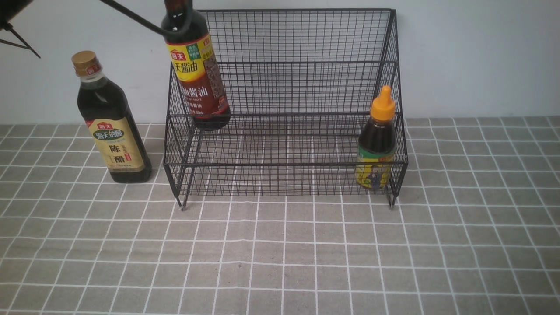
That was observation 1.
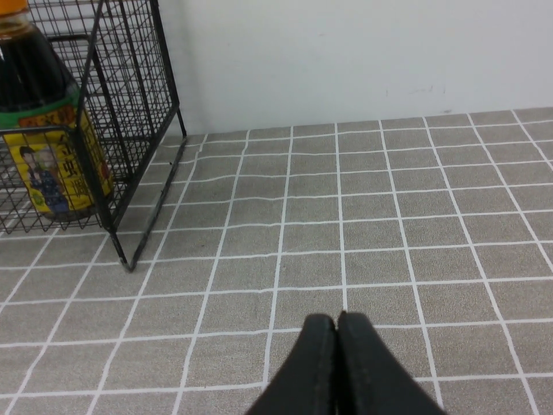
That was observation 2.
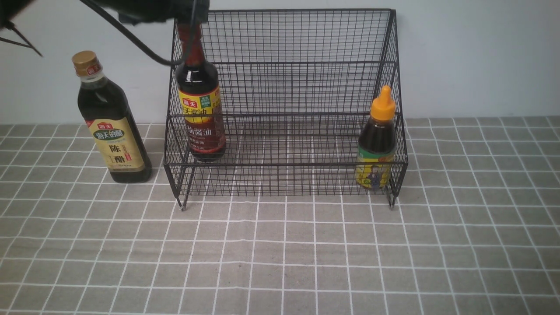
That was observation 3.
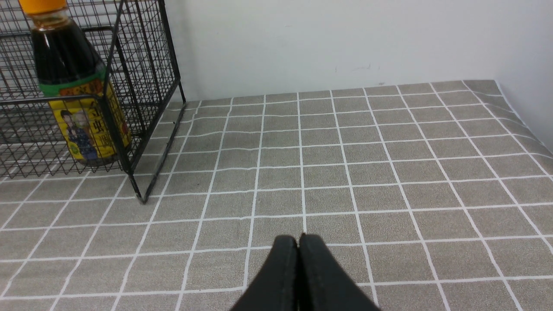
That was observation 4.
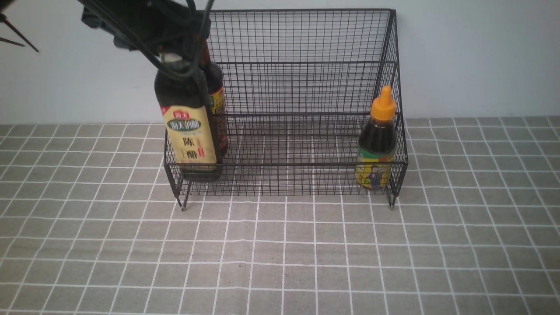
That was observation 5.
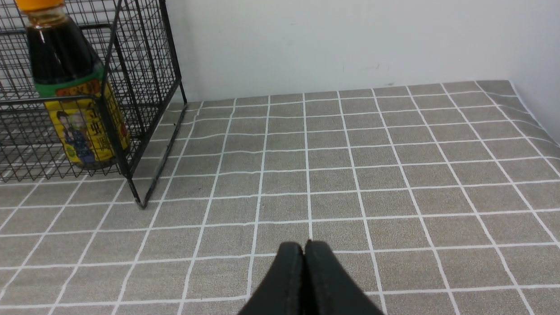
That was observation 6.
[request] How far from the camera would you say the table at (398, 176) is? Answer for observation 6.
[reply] Looks like 410 millimetres.
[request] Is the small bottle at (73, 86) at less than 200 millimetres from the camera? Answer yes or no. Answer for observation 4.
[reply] no
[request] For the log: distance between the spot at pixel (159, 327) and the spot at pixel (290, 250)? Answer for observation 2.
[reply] Approximately 112 millimetres.
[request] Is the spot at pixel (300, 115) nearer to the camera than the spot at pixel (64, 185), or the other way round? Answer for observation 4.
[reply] the spot at pixel (64, 185)
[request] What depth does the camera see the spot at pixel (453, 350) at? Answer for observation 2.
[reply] I'd estimate 306 millimetres.
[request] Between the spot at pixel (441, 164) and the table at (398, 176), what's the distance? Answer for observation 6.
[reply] I get 51 millimetres.
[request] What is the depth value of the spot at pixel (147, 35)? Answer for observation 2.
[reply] Close to 520 millimetres.
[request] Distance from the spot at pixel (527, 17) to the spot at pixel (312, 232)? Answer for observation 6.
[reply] roughly 415 millimetres
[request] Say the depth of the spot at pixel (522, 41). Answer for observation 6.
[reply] The depth is 542 millimetres.
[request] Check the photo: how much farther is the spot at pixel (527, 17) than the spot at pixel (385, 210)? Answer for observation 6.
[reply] Roughly 153 millimetres farther from the camera.
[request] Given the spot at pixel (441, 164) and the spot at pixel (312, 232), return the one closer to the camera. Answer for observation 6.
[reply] It looks like the spot at pixel (312, 232) is nearer.
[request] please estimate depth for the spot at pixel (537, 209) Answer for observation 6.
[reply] Approximately 356 millimetres.
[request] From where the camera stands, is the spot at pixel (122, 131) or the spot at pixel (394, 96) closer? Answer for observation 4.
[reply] The spot at pixel (122, 131) is the nearer one.
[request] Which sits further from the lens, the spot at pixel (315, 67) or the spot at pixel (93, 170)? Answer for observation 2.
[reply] I think the spot at pixel (315, 67).
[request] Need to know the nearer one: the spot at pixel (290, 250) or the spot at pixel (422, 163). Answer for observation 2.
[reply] The spot at pixel (290, 250).
